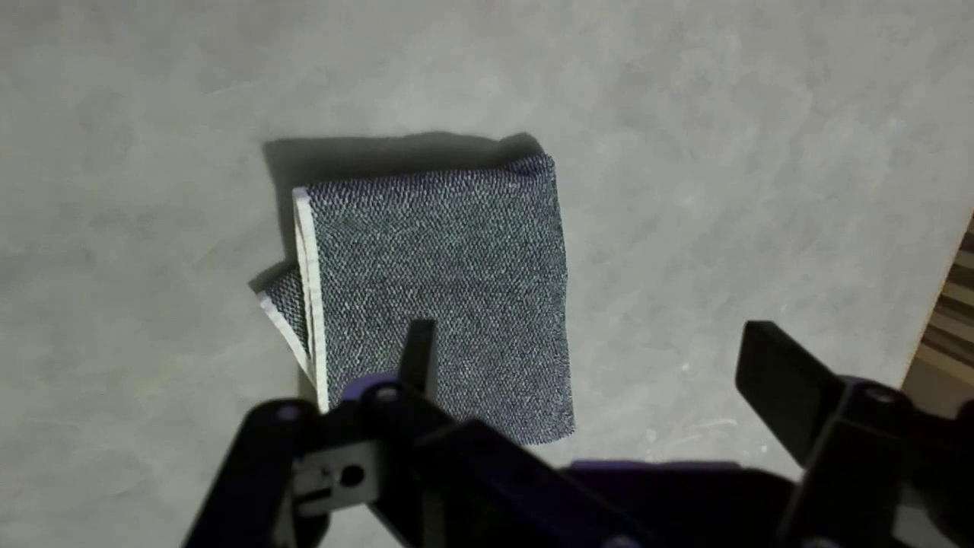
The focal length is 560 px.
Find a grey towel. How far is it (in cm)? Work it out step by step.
Position in the image: (434, 246)
Endpoints: (282, 331), (565, 295)
Span in the image = √((565 - 282)² + (331 - 295)²) = 285 px
Real span ≈ 21.3 cm
Depth = focal length × real span / span in the image = 560 × 21.3 / 285 = 41.9 cm
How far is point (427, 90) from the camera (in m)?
0.381
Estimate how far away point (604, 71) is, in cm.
41.6
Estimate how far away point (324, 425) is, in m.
0.111
